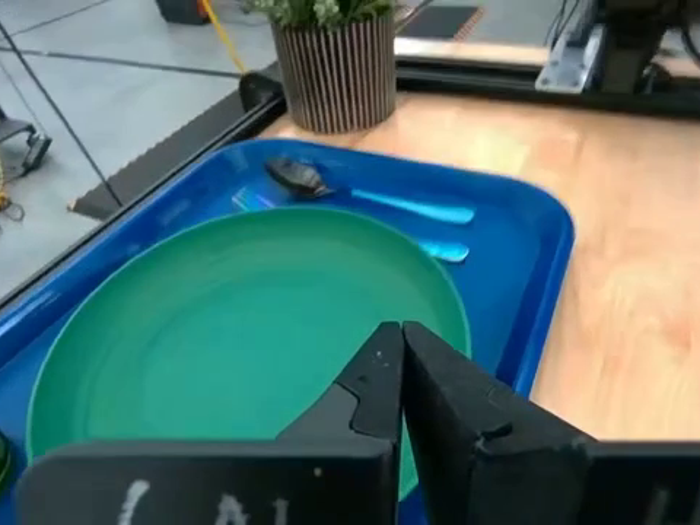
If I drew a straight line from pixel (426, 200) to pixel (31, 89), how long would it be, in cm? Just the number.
371.0

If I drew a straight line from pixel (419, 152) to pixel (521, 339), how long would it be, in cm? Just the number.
26.2

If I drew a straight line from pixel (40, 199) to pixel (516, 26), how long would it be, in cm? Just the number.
288.5

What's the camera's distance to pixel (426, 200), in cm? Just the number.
42.2

